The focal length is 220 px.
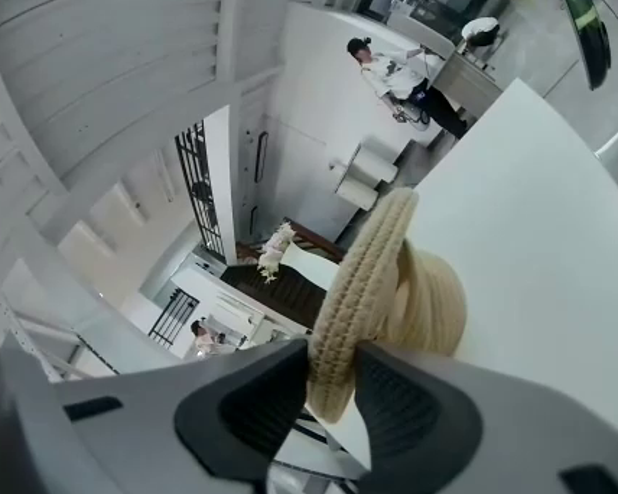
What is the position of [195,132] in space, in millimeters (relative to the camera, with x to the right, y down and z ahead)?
(-1904, -1866, 3174)

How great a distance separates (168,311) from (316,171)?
20.216ft

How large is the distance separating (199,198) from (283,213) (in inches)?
79.85

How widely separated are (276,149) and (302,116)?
3.112 feet

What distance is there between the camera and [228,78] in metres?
2.04

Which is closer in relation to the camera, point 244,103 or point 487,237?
point 487,237

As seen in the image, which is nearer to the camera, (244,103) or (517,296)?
(517,296)

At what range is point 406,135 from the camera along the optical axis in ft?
8.93

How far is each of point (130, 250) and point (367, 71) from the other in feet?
26.00

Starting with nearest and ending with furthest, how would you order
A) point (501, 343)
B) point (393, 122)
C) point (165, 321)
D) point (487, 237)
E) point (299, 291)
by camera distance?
point (501, 343), point (487, 237), point (393, 122), point (299, 291), point (165, 321)

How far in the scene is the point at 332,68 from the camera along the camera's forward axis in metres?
2.46

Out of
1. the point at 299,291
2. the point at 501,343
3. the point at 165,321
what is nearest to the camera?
the point at 501,343

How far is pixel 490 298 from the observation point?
0.17 m

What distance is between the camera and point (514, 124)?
210 millimetres

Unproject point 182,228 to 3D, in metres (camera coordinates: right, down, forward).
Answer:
(-4.459, -0.607, 7.209)

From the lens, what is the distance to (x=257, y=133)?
373.1cm

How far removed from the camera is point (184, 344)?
18.855 ft

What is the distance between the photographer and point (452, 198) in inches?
12.13

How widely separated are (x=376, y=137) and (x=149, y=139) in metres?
2.88

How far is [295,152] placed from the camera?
3.85m

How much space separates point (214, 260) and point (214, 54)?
21.390ft

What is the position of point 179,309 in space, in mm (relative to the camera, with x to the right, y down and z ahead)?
(-4072, 1972, 6314)

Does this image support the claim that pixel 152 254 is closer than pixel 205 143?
No
